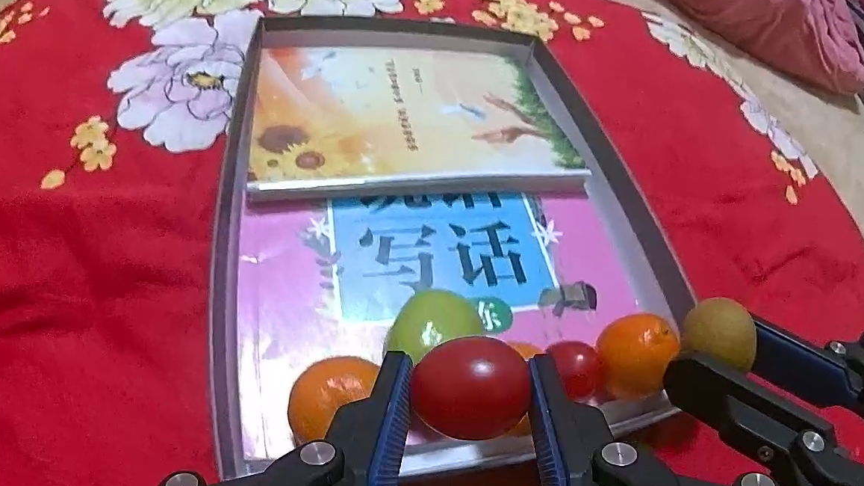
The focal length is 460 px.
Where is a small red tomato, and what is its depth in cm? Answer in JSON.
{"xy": [576, 368], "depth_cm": 18.8}
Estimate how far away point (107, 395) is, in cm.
14.6
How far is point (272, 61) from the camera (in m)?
0.278
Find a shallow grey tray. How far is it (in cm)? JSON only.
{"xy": [226, 259], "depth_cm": 18.2}
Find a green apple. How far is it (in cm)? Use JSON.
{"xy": [436, 323], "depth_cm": 16.9}
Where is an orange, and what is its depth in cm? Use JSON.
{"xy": [327, 394], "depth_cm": 14.5}
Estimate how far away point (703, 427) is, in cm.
21.3
